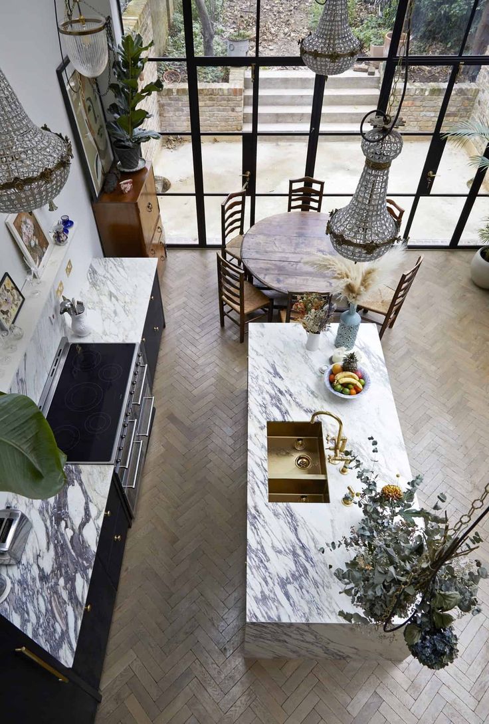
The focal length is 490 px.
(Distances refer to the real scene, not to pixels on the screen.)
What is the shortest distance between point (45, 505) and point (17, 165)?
2.07 meters

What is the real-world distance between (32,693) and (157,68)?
5.32m

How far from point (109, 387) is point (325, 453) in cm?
164

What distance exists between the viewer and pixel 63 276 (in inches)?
157

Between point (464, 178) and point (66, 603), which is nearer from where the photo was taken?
point (66, 603)

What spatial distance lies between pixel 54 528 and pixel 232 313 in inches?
125

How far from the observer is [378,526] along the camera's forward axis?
240cm

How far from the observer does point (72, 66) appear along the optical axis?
4141 mm

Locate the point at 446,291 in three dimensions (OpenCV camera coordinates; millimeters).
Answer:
(2388, -831, 5797)

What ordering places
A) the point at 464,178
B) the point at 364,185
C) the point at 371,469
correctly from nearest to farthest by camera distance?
the point at 364,185
the point at 371,469
the point at 464,178

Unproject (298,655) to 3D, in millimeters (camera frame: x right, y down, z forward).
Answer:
(349, 1892, 3164)

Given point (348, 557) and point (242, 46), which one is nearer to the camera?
point (348, 557)

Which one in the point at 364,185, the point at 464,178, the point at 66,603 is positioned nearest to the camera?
the point at 364,185

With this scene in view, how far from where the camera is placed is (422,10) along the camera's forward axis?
15.4 ft

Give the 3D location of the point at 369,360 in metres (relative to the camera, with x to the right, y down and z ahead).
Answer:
(1.00, -0.02, 3.91)

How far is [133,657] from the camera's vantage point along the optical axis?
129 inches

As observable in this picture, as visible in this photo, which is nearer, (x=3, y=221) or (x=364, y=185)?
(x=364, y=185)

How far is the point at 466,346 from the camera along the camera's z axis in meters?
5.20

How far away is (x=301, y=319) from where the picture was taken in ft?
12.7

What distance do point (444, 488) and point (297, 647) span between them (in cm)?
183

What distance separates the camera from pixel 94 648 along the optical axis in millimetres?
3021

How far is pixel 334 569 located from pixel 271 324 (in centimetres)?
204

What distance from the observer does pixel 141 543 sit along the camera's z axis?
12.4 feet
